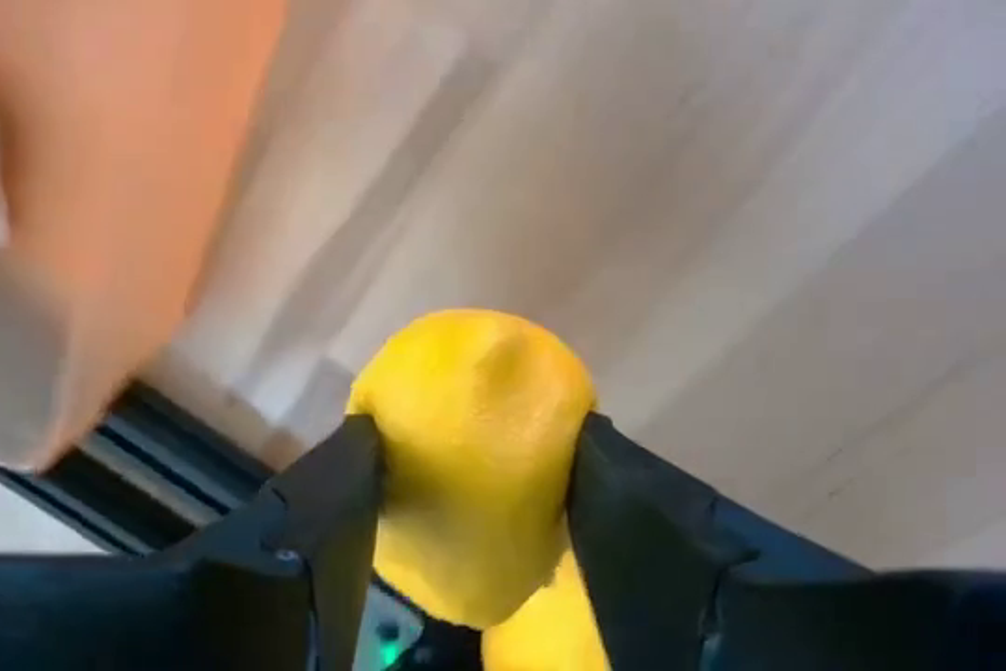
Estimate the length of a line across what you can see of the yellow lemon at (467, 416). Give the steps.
Actual size ~ 5.2 cm
Opposite edges: (427, 611), (490, 312)
Size in pixels = sqrt((490 - 427)**2 + (611 - 312)**2) = 306 px
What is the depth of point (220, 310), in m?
0.208
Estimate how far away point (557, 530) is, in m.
0.099
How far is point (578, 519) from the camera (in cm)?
9.3
